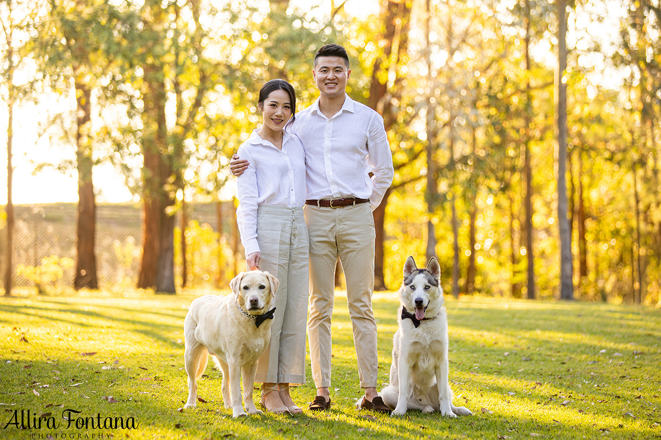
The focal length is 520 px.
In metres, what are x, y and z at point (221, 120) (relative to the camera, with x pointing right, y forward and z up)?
(-3.54, 16.89, 3.24)

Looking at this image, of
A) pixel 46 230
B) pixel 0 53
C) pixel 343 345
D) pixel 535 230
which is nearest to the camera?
pixel 343 345

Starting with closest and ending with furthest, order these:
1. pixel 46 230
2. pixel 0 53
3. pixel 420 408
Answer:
pixel 420 408 < pixel 0 53 < pixel 46 230

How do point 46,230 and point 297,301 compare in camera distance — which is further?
point 46,230

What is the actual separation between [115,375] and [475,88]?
49.4 feet

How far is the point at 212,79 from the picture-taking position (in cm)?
1716

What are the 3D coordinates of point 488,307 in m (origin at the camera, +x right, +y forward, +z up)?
(4.20, 13.82, -2.33)

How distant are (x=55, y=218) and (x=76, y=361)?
995 inches

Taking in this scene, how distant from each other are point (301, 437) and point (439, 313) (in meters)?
1.57

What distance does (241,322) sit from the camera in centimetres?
407

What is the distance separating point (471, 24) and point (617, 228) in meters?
13.1

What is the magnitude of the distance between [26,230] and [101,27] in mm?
11006

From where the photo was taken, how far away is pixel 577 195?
27266mm

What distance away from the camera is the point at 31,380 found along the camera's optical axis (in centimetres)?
494

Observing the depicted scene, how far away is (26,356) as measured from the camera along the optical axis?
19.3ft

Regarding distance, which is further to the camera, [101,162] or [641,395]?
[101,162]

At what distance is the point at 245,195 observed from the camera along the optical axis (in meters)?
4.36

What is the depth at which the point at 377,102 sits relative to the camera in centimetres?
2030

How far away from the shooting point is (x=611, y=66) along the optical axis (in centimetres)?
1791

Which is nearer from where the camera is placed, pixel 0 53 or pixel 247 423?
pixel 247 423

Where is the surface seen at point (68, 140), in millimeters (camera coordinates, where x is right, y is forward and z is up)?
(-8505, 16953, 2577)

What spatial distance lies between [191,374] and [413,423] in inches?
74.2

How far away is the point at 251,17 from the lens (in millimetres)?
16094
